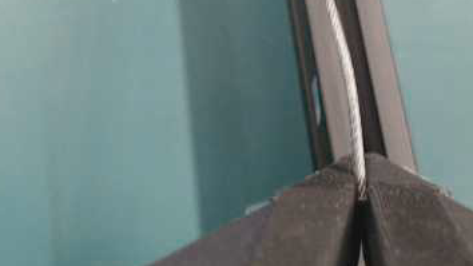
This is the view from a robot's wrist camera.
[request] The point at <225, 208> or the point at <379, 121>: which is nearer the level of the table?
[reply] the point at <225, 208>
